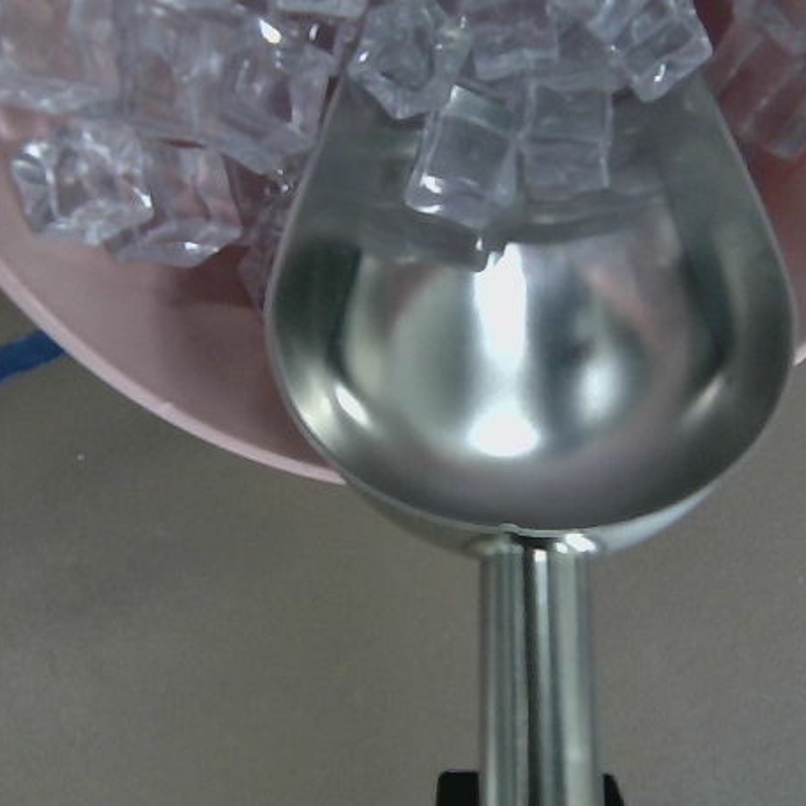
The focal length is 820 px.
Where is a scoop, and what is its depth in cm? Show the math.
Position in the image: (536, 386)
Edge pixels: (313, 445), (753, 440)
Span in the image = √((753 - 313)² + (445 - 440)²) = 440 px
Actual span ≈ 7.8 cm
Depth = focal length · actual span / span in the image = 820 · 7.8 / 440 = 14.5 cm
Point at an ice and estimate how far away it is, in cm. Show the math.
Position in the image: (410, 55)
Edge pixels: (369, 14), (448, 92)
Span in the image = √((448 - 369)² + (92 - 14)²) = 111 px
Actual span ≈ 2.3 cm
Depth = focal length · actual span / span in the image = 820 · 2.3 / 111 = 17.0 cm
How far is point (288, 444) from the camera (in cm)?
16.5
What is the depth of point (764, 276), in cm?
15.4
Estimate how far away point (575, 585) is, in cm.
12.8
